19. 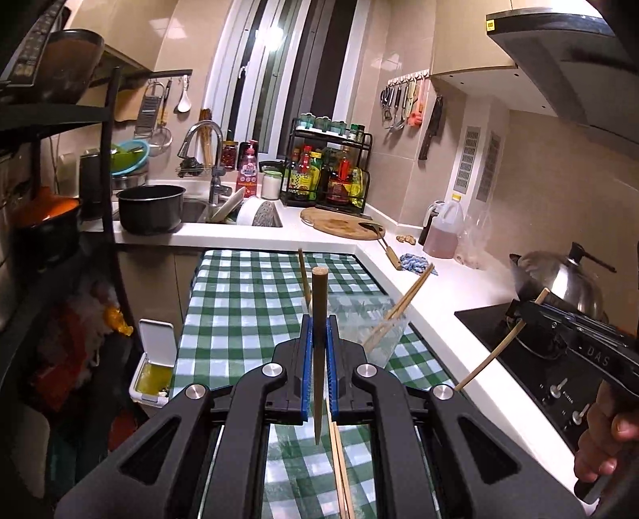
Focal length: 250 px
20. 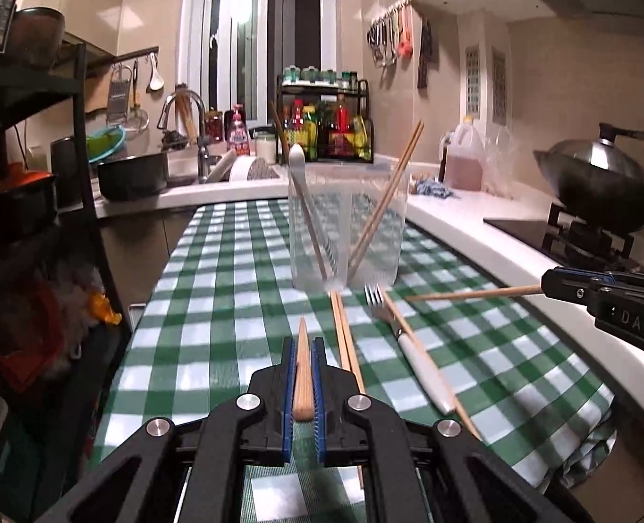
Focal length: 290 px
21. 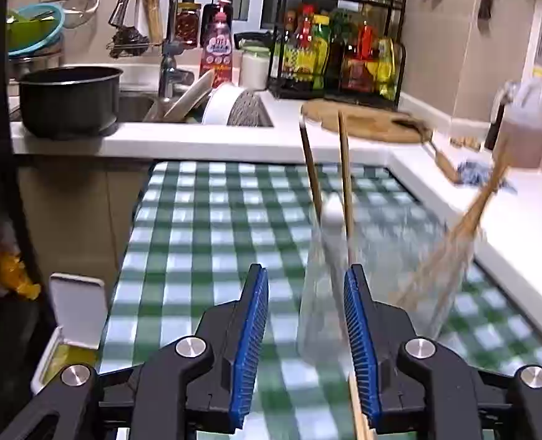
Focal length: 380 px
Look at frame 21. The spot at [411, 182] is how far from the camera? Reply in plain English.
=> Roughly 0.697 m.
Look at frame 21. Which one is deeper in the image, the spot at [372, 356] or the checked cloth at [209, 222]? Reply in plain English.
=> The checked cloth at [209, 222].
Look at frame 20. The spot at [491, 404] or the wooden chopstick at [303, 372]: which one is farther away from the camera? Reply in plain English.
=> That would be the spot at [491, 404].
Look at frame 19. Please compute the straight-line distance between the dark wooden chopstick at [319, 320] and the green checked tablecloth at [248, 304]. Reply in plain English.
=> Roughly 0.441 m in a straight line.
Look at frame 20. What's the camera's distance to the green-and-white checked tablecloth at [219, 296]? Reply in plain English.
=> Somewhere near 0.349 m.
